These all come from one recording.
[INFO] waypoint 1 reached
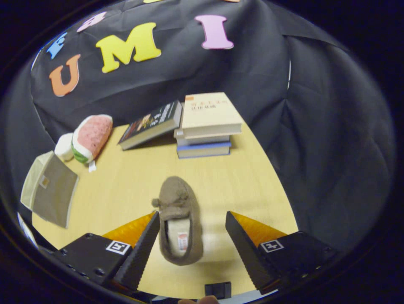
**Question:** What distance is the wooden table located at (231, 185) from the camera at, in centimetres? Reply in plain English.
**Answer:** Estimated at 32.8 centimeters.

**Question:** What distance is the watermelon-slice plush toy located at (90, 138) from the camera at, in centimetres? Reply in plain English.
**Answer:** The depth is 41.3 centimeters.

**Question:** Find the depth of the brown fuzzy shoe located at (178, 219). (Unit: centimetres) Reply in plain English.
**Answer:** Approximately 24.1 centimeters.

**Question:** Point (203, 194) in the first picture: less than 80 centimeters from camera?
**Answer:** Yep.

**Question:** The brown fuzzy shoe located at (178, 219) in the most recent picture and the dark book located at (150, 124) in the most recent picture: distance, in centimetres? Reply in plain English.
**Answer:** Best guess: 35.4 centimeters.

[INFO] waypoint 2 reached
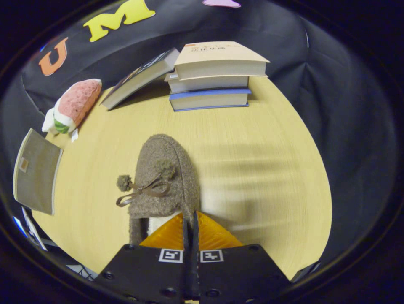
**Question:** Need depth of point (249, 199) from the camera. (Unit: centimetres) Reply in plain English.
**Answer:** The camera is 16.1 centimeters from point (249, 199).

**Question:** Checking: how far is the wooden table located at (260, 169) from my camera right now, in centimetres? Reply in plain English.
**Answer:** Roughly 18.4 centimeters.

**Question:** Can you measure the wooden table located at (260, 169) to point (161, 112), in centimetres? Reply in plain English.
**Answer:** Straight line: 24.5 centimeters.

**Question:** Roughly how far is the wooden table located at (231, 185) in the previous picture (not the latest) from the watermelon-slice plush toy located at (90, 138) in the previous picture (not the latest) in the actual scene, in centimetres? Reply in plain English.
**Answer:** That's roughly 56.4 centimeters.

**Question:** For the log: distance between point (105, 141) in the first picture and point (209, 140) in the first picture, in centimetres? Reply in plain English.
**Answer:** Roughly 48.6 centimeters in a straight line.

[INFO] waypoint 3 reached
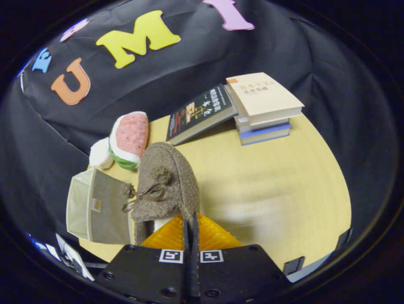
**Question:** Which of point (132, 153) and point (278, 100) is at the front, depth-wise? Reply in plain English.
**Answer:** That's point (278, 100).

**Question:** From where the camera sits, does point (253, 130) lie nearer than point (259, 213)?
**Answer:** Nope.

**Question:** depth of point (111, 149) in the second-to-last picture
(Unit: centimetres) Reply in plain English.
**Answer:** 24.8 centimeters from the camera.

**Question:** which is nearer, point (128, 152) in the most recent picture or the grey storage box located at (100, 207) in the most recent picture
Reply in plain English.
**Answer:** I'd say the grey storage box located at (100, 207) in the most recent picture.

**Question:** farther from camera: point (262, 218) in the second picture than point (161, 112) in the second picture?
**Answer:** Nope.

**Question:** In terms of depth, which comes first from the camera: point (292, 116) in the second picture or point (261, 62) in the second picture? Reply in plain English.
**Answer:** It's point (261, 62) in the second picture.

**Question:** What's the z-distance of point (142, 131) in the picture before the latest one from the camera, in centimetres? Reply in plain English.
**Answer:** Its depth is about 26.5 centimeters.

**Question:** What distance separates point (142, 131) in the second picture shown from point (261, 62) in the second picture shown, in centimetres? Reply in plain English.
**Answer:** Estimated: 28.7 centimeters.

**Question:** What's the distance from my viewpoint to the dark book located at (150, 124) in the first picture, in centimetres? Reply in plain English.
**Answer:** Its depth is about 43.6 centimeters.

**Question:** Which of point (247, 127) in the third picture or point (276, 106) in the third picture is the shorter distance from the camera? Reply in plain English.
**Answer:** That's point (276, 106) in the third picture.

